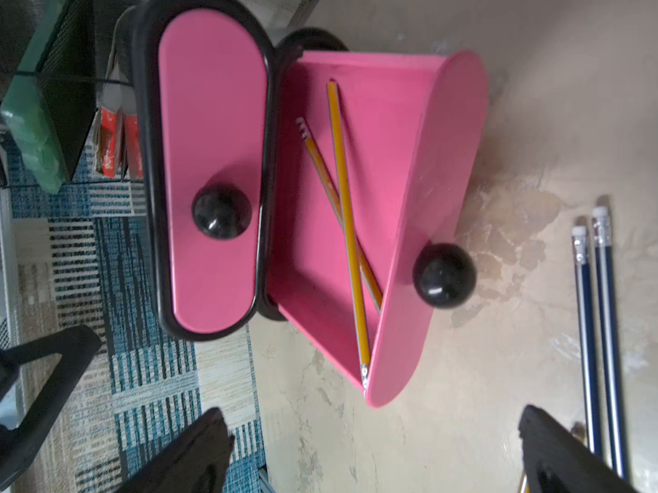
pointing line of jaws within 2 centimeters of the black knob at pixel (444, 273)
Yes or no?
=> No.
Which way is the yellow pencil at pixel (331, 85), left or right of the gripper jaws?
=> Left.
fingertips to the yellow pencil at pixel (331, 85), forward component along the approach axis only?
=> Approx. 17.3 centimeters.
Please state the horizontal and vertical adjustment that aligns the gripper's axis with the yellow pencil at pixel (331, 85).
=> 3.1 centimeters to the left; 8.9 centimeters up.
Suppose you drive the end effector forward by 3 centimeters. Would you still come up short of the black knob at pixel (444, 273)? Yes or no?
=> Yes.
